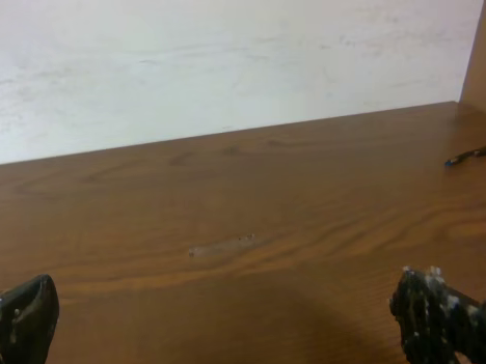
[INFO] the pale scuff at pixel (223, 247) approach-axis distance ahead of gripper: 0.228 metres.
